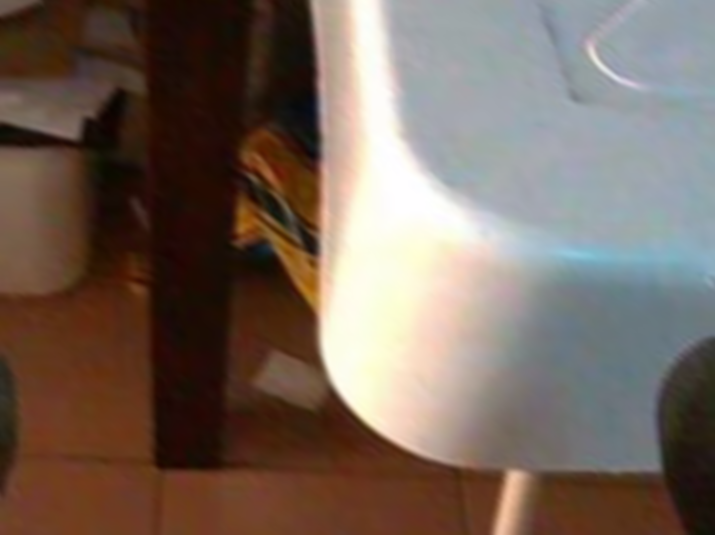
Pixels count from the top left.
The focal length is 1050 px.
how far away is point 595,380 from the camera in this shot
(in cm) Approximately 13.9 cm
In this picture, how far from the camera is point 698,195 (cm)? Approximately 14.0 cm
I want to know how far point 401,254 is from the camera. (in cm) Approximately 13.9 cm
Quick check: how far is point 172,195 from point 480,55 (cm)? Approximately 55.9 cm
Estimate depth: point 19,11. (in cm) Approximately 88.4 cm
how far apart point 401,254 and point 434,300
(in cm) Approximately 0.8 cm
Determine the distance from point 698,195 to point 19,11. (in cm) Approximately 84.2 cm
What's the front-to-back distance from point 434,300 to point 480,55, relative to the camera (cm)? Approximately 2.2 cm
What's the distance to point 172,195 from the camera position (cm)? Approximately 69.9 cm
